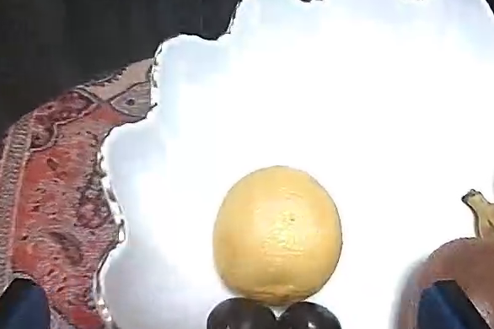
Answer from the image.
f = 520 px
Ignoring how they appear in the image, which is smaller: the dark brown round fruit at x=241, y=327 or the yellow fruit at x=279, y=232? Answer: The dark brown round fruit.
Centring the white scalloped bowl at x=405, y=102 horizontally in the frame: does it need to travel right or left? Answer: Left.
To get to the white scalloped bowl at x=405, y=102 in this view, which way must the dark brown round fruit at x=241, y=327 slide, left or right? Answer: Right.
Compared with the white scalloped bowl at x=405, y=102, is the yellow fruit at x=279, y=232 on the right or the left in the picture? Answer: Left.
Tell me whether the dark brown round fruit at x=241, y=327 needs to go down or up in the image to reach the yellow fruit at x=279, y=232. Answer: Up.
